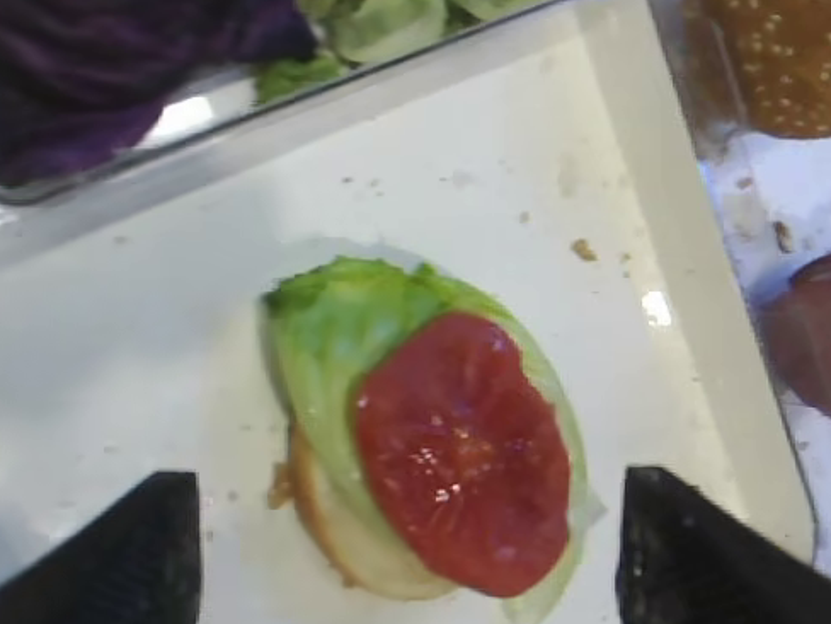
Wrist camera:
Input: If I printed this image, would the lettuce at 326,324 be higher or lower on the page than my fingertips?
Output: The lettuce at 326,324 is higher in the image.
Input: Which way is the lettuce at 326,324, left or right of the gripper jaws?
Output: Left, no doubt.
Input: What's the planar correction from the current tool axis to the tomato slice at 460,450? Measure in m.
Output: To line the gripper up with the tomato slice at 460,450 in its own frame, it should move 0.015 m right and 0.041 m down.
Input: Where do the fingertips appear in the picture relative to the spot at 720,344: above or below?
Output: In the picture, the fingertips are below the spot at 720,344.
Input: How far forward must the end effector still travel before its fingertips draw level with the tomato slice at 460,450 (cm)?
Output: 9.5 cm ahead.
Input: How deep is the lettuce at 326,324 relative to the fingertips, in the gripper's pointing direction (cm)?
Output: That'd be 10.3 cm.
